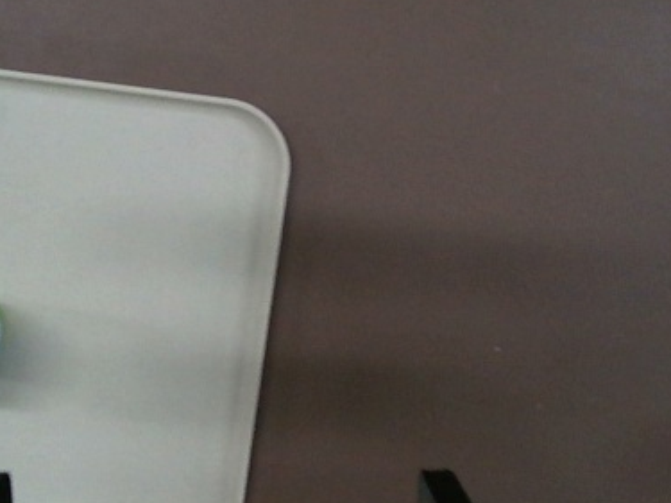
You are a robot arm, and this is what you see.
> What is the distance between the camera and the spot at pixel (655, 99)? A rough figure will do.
39 cm
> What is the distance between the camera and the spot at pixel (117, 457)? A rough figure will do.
39 cm
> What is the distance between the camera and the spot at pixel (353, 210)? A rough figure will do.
38 cm
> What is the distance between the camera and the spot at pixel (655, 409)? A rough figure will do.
44 cm
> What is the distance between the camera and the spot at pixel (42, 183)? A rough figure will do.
35 cm
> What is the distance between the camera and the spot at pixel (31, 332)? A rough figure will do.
36 cm
